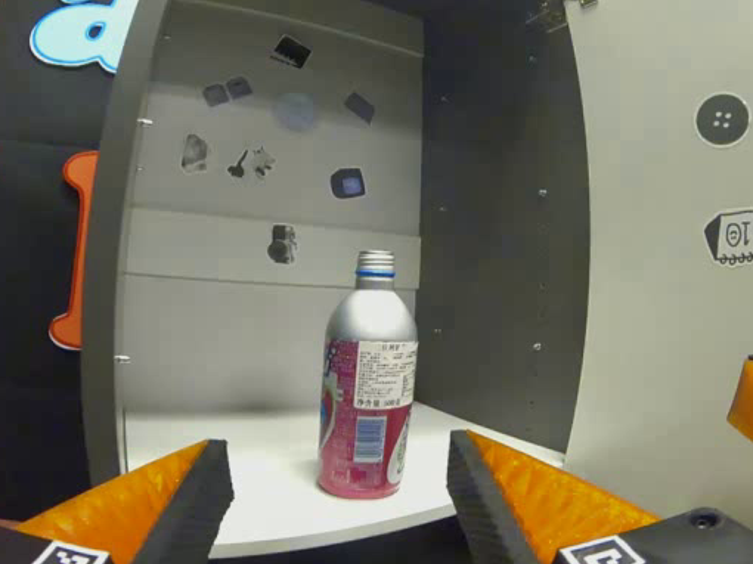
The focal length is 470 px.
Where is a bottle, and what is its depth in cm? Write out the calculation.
Location: (366, 402)
Opposite edges: (324, 370), (413, 378)
Apparent size = √((413 - 324)² + (378 - 370)²) = 89 px
Real size ≈ 6.0 cm
Distance from the camera = focal length × real size / apparent size = 470 × 6.0 / 89 = 31.7 cm
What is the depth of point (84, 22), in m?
0.61
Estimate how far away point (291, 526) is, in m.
0.24
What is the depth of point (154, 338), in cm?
45.5
